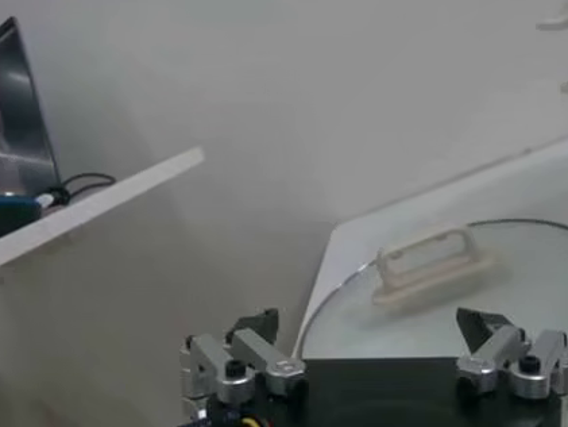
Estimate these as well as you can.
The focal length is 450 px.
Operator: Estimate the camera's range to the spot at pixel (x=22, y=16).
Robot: ~761 mm
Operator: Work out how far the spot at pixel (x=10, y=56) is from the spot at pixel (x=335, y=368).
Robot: ~681 mm
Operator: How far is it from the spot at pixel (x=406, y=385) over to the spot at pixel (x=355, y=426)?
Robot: ~27 mm
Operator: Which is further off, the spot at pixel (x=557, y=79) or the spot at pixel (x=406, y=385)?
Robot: The spot at pixel (x=557, y=79)
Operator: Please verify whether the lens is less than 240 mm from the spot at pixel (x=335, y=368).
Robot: Yes
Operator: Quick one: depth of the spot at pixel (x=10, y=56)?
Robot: ~656 mm
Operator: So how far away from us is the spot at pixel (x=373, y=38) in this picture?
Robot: ~641 mm
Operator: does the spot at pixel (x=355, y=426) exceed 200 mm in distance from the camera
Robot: No
